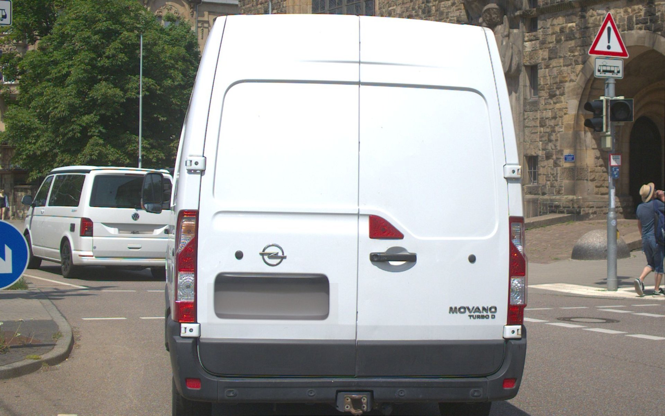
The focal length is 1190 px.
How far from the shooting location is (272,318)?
20.8ft

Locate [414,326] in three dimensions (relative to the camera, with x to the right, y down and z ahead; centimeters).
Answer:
(45, 65, 631)

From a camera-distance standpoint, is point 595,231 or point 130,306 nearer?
point 130,306

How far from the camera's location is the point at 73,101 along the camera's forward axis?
52.2 m

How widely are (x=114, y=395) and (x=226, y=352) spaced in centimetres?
269

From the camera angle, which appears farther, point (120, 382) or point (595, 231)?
point (595, 231)

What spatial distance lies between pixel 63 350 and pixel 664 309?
9.79 meters

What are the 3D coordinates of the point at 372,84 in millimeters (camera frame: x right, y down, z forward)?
(225, -631, 6330)

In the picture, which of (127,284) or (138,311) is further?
(127,284)

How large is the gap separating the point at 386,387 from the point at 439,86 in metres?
1.62

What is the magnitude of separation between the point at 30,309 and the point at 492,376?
9.10 meters

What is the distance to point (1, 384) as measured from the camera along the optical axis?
927cm

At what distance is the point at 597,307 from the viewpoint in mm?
17070

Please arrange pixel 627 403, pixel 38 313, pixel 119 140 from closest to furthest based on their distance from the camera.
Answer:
1. pixel 627 403
2. pixel 38 313
3. pixel 119 140

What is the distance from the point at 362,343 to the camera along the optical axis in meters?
6.26

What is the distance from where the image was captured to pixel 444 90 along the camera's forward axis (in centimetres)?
640

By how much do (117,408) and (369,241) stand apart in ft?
9.36

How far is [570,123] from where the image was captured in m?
34.4

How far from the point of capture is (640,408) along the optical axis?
8536mm

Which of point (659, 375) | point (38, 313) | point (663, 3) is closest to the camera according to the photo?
point (659, 375)

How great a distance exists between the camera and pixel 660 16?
31.3 metres

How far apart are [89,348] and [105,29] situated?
144 feet

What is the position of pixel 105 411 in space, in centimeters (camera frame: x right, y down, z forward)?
(-151, 139, 800)
